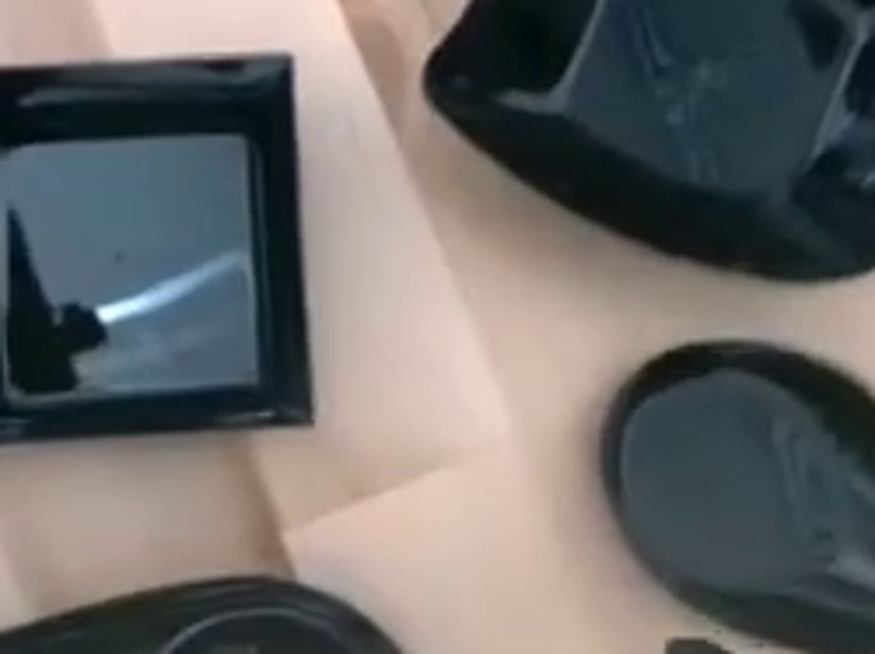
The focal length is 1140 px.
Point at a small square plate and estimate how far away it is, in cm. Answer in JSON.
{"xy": [110, 173], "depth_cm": 19.0}
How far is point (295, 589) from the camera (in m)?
0.194
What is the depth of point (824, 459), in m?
0.188
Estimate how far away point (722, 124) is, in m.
0.180
